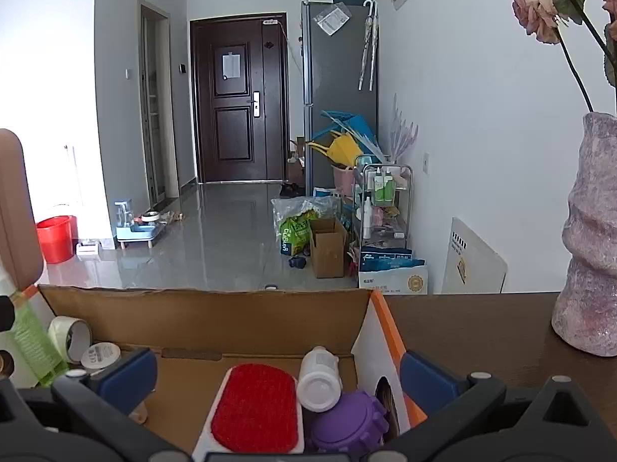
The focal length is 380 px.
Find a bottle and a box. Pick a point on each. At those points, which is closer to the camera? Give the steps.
Bottle: at (319, 389), depth: about 22.9 cm
Box: at (327, 244), depth: about 209.7 cm
Compare the depths: 22.9 < 209.7
Closer to the camera: bottle
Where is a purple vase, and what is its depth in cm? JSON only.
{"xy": [589, 321], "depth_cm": 28.5}
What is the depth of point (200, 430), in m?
0.254
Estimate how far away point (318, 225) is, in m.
2.303
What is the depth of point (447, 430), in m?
0.064
